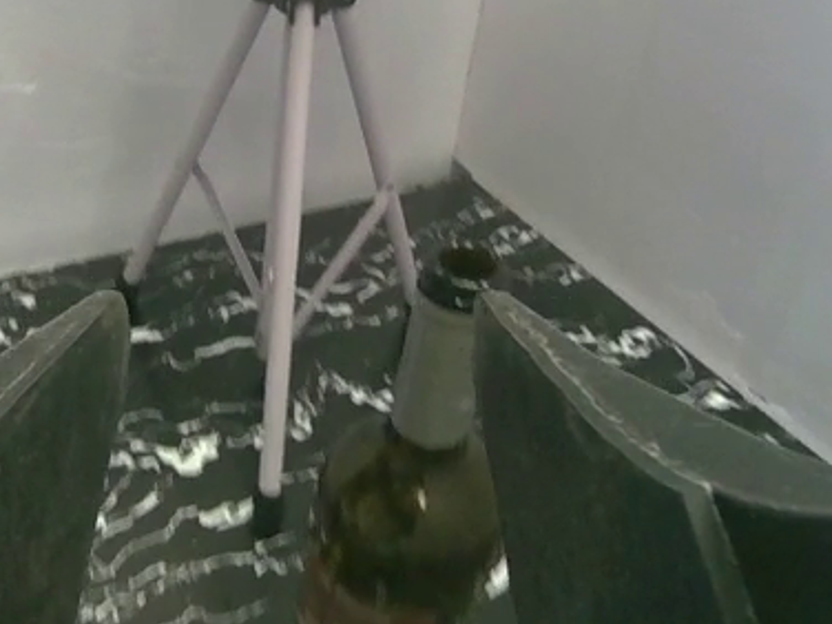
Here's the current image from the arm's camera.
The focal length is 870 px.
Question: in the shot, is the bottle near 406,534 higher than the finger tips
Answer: no

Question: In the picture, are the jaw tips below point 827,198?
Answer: yes

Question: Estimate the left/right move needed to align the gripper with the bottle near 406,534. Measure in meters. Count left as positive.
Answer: -0.036

